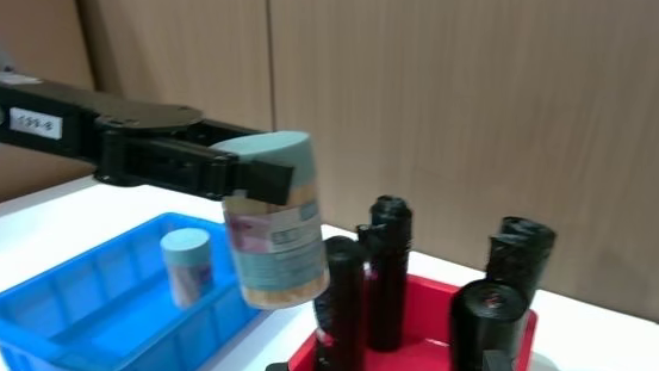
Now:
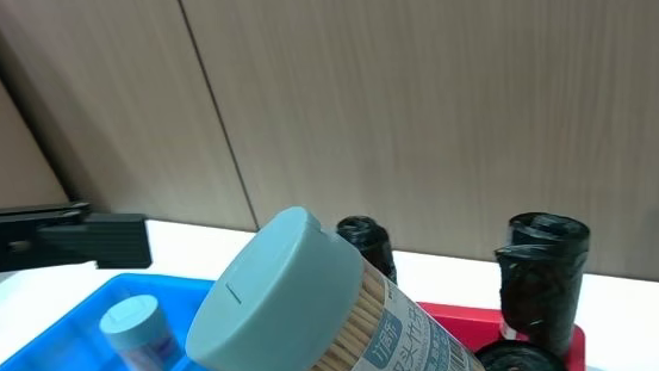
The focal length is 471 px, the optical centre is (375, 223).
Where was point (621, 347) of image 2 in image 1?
[562, 345]
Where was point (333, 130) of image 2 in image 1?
[368, 135]
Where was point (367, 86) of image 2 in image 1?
[406, 107]
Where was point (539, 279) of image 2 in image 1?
[515, 261]
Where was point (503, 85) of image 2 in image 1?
[512, 129]
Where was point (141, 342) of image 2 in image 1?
[190, 264]
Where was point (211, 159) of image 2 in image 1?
hidden
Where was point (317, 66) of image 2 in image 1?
[369, 82]
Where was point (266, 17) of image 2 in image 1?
[338, 35]
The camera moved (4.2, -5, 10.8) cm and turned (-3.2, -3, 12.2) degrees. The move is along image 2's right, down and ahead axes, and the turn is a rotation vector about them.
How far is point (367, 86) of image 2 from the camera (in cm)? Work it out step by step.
In image 1: (406, 107)
Lens distortion: small
Without the rotation = (406, 107) rotated by (3.2, 3, -12.2) degrees = (403, 72)
Parallax in x = 403 - 367 = 36 px
Pixels from centre = 403 - 375 = 28 px
Depth = (focal length * move right - pixels from centre * move ahead) / parallax = (471 * 4.2 - 28 * 10.8) / 36 = (1978.2 - 302.4) / 36 = 1675.8 / 36 = 46.5 cm
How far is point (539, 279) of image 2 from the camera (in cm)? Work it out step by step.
In image 1: (515, 261)
Lens distortion: small
Without the rotation = (515, 261) rotated by (3.2, 3, -12.2) degrees = (544, 202)
Parallax in y = 202 - 279 = -77 px
Pixels from centre = 202 - 223 = -21 px
Depth = (focal length * move down - pixels from centre * move ahead) / parallax = (471 * (-5) - (-21) * 10.8) / (-77) = (-2355 - (-226.8)) / (-77) = -2128.2 / (-77) = 27.6 cm
